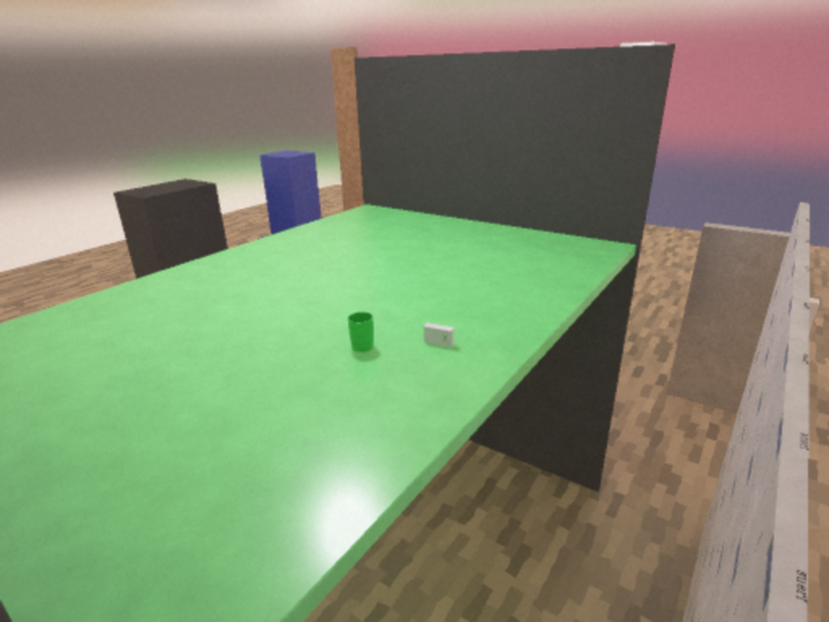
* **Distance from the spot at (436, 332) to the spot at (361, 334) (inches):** 5.4
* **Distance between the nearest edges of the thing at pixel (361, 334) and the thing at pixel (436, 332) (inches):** 3.6
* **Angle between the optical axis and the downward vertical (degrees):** 65
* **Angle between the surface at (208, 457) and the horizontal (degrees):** 0
